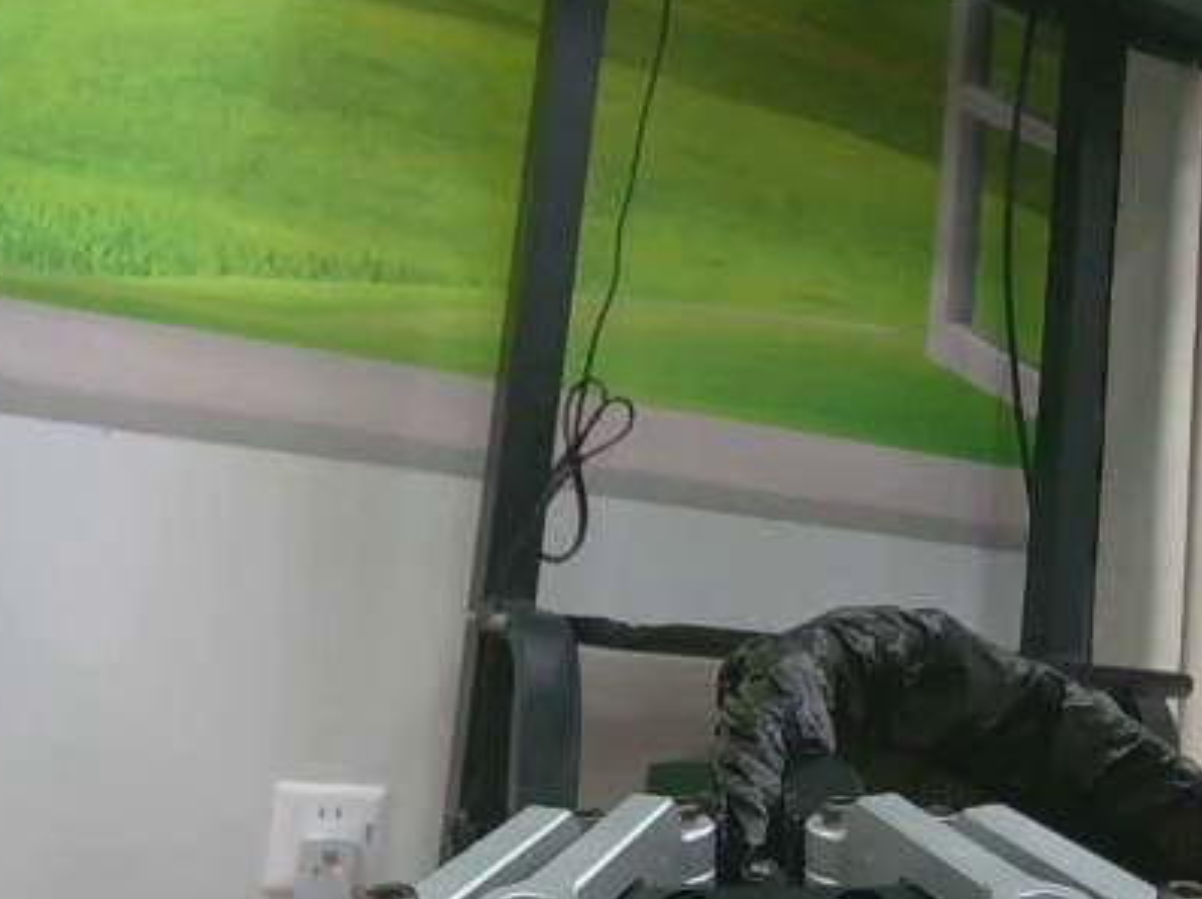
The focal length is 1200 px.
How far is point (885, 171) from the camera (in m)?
1.165
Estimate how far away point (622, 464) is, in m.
1.046
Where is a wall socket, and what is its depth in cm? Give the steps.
Position in the image: (307, 809)
Edges: (272, 836), (378, 841)
Span in pixels = √((378 - 272)² + (841 - 836)²) = 106 px
Physical span ≈ 7.9 cm
Depth = focal length × physical span / span in pixels = 1200 × 7.9 / 106 = 89.4 cm
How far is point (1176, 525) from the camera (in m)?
1.103
